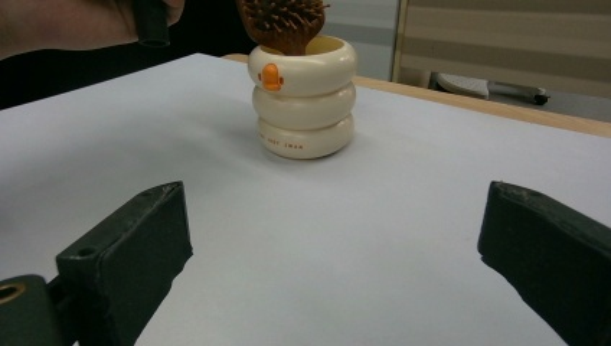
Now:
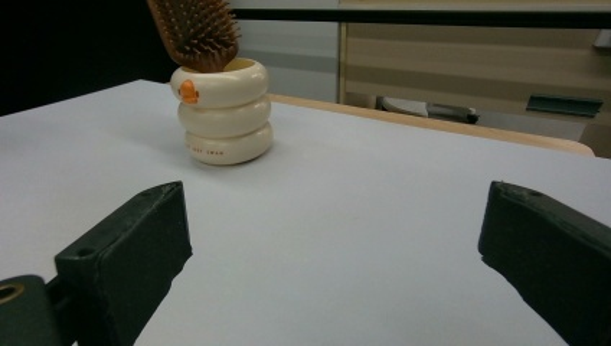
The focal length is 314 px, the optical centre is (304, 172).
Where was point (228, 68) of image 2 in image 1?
[312, 48]
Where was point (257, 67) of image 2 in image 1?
[345, 48]
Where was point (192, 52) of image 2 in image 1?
[272, 29]
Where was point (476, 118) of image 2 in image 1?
[545, 100]
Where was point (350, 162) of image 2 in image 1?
[446, 163]
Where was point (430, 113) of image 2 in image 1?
[490, 92]
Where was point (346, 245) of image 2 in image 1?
[464, 277]
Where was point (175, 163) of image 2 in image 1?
[245, 155]
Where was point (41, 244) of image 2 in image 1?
hidden
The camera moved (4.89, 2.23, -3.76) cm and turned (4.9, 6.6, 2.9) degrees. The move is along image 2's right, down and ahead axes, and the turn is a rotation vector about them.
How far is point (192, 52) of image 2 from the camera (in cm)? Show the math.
In image 1: (272, 29)
Lens distortion: small
Corrected for the turn = (272, 29) rotated by (-4.9, -6.6, -2.9) degrees = (230, 61)
Disparity in x = 230 - 192 = 38 px
Pixels from centre = 230 - 304 = -74 px
Depth = (focal length * move right - pixels from centre * move ahead) / disparity = (314 * 4.89 - (-74) * (-3.76)) / 38 = (1535.46 - 278.24) / 38 = 1257.22 / 38 = 33.1 cm
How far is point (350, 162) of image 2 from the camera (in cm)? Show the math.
In image 1: (446, 163)
Lens distortion: small
Corrected for the turn = (446, 163) rotated by (-4.9, -6.6, -2.9) degrees = (405, 184)
Disparity in x = 405 - 350 = 55 px
Pixels from centre = 405 - 304 = 101 px
Depth = (focal length * move right - pixels from centre * move ahead) / disparity = (314 * 4.89 - 101 * (-3.76)) / 55 = (1535.46 - (-379.76)) / 55 = 1915.22 / 55 = 34.8 cm
